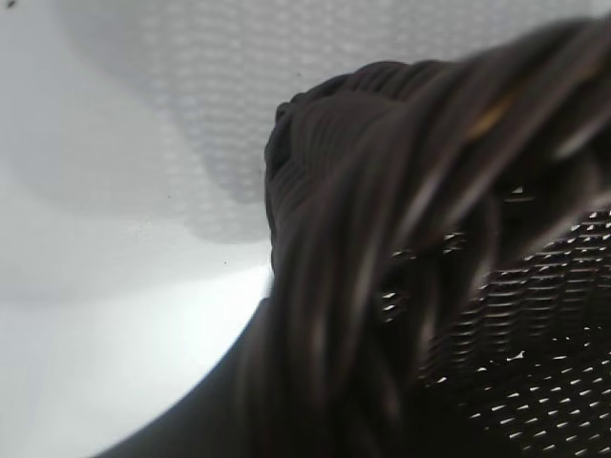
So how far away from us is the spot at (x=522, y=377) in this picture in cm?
about 19.9 cm
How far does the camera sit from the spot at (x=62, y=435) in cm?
about 24.4 cm
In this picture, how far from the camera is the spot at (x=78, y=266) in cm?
about 21.1 cm
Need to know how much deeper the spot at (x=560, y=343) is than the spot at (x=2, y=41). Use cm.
about 3.4 cm
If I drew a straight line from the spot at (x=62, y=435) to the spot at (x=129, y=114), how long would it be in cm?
about 16.4 cm
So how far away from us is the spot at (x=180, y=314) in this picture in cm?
about 24.0 cm
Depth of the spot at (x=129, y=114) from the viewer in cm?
about 19.4 cm
